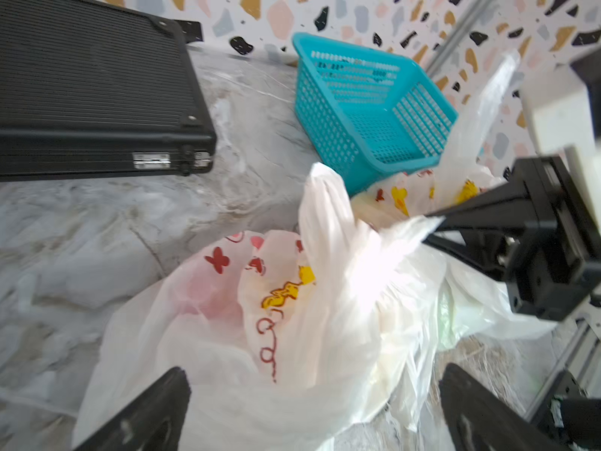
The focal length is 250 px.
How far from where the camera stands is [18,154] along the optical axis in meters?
0.229

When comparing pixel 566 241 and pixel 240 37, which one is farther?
pixel 240 37

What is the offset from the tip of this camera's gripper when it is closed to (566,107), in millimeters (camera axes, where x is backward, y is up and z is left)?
(-15, 103, -114)

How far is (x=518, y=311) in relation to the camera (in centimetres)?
17.0

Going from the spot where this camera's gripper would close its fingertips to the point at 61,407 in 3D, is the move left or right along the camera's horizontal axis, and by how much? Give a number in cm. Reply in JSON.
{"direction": "left", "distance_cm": 18.1}

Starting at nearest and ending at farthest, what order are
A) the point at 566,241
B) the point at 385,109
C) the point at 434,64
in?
1. the point at 566,241
2. the point at 385,109
3. the point at 434,64

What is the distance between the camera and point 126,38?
0.309 m

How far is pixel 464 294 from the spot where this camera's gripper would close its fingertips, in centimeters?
23.9

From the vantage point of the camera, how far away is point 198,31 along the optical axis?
45.5 cm

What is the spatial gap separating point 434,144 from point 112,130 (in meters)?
0.565

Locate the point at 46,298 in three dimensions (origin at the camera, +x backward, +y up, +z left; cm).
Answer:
(-21.9, -5.7, 20.9)

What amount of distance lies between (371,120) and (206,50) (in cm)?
34.5

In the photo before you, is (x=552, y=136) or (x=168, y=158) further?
(x=168, y=158)

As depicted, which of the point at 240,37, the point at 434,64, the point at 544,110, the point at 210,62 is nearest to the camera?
the point at 544,110

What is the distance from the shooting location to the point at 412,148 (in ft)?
1.896

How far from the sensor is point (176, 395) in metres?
0.088

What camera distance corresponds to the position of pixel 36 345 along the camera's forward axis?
0.203 meters

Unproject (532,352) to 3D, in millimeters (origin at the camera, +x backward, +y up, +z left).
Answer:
(-421, -212, -416)

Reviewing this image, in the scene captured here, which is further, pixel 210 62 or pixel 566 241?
pixel 210 62

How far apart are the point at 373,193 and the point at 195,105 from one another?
23.9cm

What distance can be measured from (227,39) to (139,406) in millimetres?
554

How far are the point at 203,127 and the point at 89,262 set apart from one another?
6.51 inches

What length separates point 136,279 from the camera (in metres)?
0.250

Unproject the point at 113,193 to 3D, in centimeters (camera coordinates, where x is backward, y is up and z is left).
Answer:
(-28.1, 3.1, 19.7)

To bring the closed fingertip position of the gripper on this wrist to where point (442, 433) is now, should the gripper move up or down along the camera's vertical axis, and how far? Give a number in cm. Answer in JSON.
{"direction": "down", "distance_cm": 18.2}

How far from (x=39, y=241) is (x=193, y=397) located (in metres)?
0.209

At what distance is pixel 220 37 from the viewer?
1.560 feet
